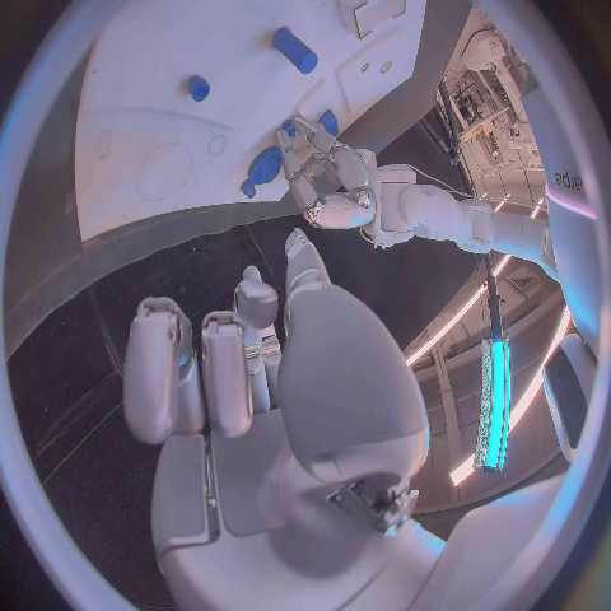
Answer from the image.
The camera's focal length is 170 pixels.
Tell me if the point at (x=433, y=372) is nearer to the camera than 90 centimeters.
no

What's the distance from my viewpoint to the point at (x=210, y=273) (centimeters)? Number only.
76.4

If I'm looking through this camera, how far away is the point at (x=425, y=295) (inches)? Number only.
36.2

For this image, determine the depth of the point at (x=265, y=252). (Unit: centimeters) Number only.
95.9

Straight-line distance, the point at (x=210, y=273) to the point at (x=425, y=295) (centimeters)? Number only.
124.9

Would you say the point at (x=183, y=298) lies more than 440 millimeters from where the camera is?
yes

